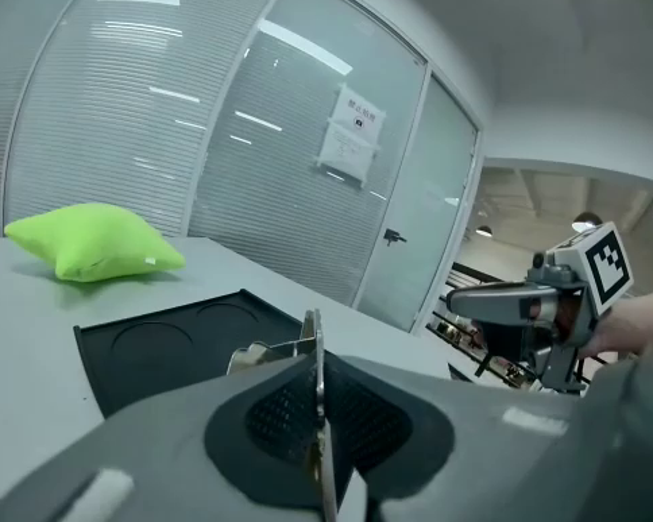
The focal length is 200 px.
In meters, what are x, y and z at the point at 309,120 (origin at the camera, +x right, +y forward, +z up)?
(-0.078, 0.863, 0.682)

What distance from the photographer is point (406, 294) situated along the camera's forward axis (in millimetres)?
1691

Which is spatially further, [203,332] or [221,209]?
[221,209]

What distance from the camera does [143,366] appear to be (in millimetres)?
129

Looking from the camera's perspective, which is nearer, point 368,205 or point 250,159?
point 250,159

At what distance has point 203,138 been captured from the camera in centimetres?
68.1

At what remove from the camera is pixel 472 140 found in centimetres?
152.5

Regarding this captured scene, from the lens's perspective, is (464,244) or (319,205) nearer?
(319,205)

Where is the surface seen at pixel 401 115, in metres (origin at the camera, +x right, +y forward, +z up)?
(0.481, 1.078, 0.917)

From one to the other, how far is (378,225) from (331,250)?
0.361m

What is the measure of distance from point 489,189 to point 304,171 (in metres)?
5.090

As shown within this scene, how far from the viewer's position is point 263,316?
11.24 inches

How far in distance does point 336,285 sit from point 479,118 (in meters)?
2.081

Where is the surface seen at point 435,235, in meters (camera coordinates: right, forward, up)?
(0.932, 1.626, 0.216)

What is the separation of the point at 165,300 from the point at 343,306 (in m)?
0.441

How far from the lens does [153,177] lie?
636mm

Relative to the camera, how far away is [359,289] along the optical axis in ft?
4.471

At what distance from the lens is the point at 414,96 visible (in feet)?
3.528

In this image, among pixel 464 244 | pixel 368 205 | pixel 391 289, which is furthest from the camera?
pixel 464 244

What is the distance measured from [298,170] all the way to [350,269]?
26.15 inches

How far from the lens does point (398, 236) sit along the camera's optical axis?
4.504 ft

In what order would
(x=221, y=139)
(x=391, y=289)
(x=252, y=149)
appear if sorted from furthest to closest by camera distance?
(x=391, y=289)
(x=252, y=149)
(x=221, y=139)

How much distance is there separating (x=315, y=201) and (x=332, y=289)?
552 mm
